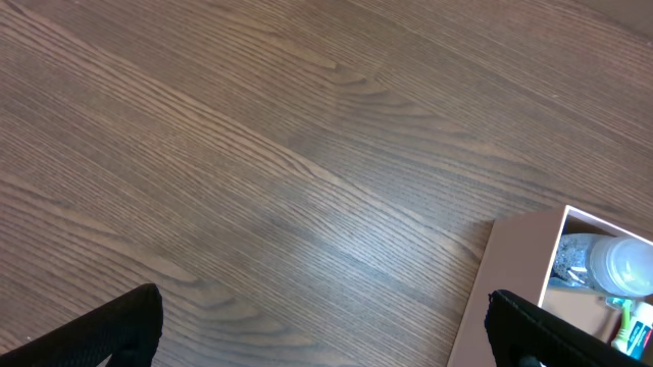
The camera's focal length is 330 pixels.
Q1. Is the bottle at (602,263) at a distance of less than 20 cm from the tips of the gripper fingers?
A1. no

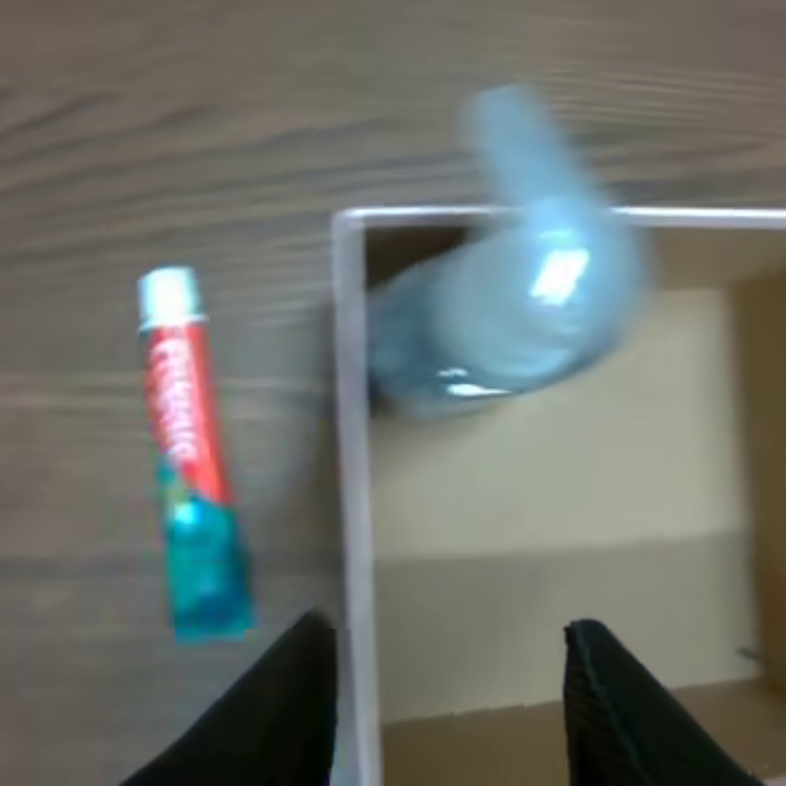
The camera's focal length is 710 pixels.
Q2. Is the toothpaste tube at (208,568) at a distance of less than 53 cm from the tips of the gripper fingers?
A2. yes

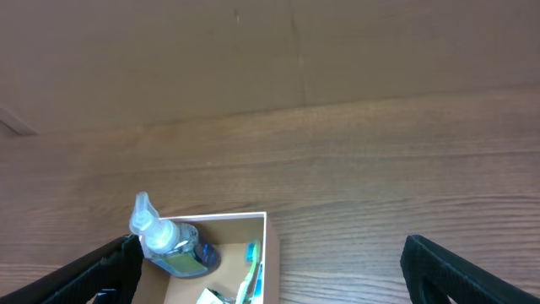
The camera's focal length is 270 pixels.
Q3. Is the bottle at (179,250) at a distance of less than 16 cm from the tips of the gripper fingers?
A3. no

